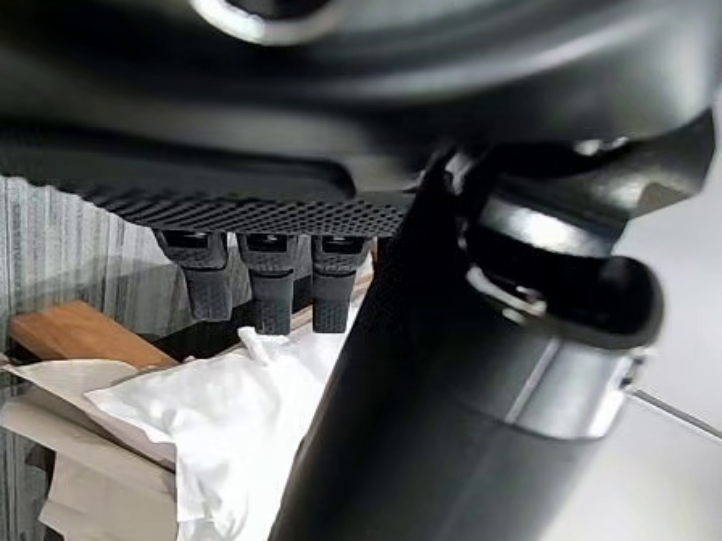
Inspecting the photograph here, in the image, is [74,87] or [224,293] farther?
[224,293]

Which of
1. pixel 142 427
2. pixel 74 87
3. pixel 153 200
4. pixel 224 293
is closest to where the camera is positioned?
pixel 74 87

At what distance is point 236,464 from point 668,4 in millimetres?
776

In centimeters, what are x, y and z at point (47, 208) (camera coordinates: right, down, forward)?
(-58.2, -11.5, 88.7)

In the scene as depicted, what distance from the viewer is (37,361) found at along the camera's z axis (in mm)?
895

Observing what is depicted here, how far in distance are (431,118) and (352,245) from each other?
0.088 m

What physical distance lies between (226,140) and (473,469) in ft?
0.164

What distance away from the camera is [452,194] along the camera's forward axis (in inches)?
2.47

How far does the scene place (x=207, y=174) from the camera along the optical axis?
2.60 inches

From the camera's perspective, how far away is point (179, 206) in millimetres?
90

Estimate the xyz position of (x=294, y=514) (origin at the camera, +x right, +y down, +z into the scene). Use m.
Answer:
(-0.010, 0.038, 0.071)

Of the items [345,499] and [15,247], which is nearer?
[345,499]

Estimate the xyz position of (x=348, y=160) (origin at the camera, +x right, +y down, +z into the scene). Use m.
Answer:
(-0.002, -0.014, 0.063)

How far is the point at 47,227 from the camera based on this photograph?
907mm

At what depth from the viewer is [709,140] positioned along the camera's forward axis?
0.220 feet

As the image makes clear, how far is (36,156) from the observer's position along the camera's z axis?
6.2 cm

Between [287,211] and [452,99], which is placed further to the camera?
[287,211]

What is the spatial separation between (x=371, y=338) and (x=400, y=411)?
10mm

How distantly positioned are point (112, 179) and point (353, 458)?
5.1 centimetres

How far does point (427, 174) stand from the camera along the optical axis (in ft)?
0.212

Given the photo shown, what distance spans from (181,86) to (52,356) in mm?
927

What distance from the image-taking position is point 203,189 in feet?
0.233

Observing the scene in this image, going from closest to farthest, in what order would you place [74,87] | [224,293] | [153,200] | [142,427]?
[74,87] < [153,200] < [224,293] < [142,427]
